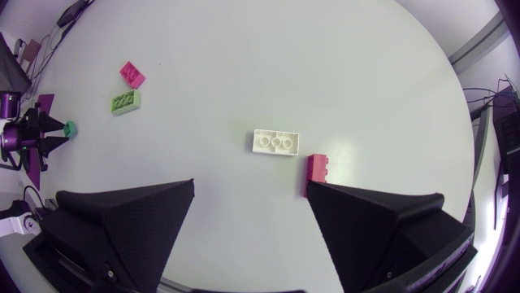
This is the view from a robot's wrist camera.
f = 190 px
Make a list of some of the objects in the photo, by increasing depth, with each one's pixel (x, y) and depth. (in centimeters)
pink toy brick: [316, 170]; 23.5 cm
white toy brick: [267, 142]; 26.1 cm
light green toy brick: [130, 101]; 28.1 cm
pink toy brick: [131, 75]; 29.3 cm

